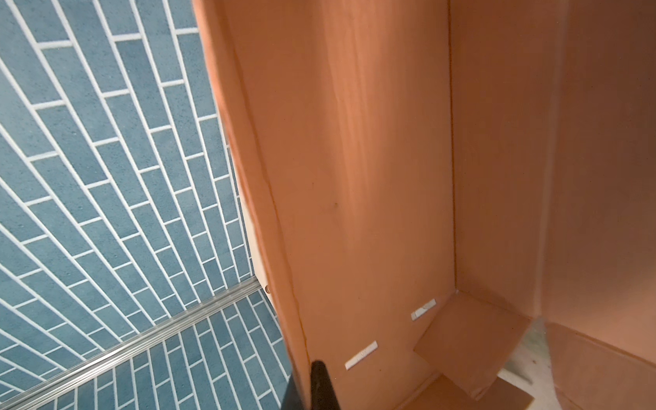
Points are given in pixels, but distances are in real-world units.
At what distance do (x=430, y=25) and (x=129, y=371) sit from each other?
2.897 ft

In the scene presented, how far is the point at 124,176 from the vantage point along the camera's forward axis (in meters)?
0.45

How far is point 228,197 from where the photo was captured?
60.4 cm

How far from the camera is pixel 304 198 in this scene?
9.8cm

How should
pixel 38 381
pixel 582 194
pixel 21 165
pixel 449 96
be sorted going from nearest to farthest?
1. pixel 582 194
2. pixel 449 96
3. pixel 21 165
4. pixel 38 381

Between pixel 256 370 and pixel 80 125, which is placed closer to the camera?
pixel 80 125

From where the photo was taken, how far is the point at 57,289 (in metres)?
0.47

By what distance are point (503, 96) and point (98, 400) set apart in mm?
908

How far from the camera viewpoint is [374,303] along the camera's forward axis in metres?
0.13

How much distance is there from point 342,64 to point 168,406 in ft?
2.57

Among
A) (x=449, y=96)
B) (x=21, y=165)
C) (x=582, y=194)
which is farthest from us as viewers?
(x=21, y=165)

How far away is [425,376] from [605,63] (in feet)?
0.50

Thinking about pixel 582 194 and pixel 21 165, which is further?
pixel 21 165

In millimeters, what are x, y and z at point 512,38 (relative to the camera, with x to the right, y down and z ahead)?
(68, -57, 108)

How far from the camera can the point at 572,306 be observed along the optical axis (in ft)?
0.38

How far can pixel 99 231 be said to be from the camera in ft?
1.52

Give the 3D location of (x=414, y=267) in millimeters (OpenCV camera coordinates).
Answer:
(44, 31, 138)

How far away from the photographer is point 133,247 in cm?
52.3

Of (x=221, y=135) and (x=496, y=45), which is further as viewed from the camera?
(x=221, y=135)

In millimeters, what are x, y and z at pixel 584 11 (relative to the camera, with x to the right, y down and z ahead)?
(78, -55, 92)

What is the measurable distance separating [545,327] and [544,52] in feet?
0.36

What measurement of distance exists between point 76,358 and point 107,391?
106mm

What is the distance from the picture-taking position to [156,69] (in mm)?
401
